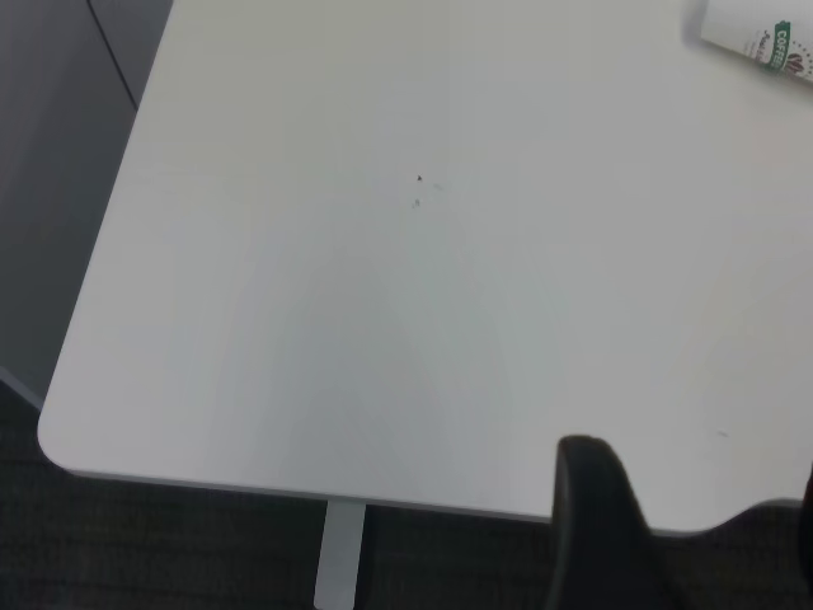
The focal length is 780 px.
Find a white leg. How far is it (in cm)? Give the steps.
Pixel: (337, 575)
Edge pixels: (320, 554), (358, 558)
Apparent size = sqrt((358 - 320)^2 + (558 - 554)^2) = 38 px
True size ≈ 5.7 cm
Distance = focal length * true size / apparent size = 780 * 5.7 / 38 = 117.0 cm
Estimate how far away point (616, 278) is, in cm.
53.0
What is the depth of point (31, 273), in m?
0.967
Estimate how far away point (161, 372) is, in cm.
50.3
